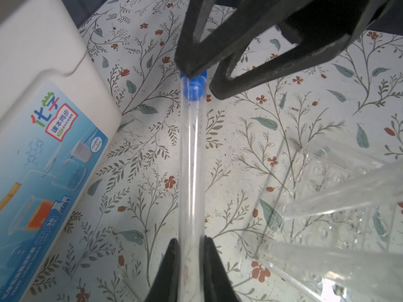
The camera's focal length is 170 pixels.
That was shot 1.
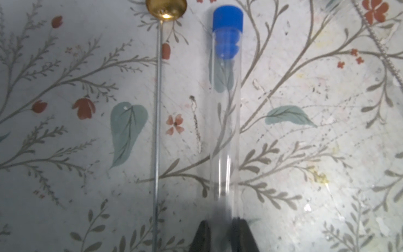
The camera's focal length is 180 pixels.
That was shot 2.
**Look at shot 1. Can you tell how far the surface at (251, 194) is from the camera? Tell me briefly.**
Roughly 0.20 m.

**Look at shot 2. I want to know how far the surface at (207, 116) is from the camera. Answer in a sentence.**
I'd estimate 0.10 m.

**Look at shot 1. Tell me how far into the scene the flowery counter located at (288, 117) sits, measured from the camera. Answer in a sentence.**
It's roughly 0.23 m from the lens.

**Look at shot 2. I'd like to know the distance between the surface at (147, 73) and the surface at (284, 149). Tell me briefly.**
Roughly 0.08 m.

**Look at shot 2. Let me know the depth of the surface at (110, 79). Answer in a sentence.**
It's about 0.11 m away.

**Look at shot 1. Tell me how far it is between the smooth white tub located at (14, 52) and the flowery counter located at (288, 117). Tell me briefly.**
Somewhere around 0.27 m.

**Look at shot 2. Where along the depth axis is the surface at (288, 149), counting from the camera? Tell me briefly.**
Roughly 0.09 m from the viewpoint.

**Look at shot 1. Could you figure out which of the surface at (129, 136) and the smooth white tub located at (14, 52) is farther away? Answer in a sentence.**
I think the surface at (129, 136).

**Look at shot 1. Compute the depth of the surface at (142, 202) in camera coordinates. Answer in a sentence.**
I'd estimate 0.20 m.

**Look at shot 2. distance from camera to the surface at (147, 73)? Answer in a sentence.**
It's 0.10 m away.

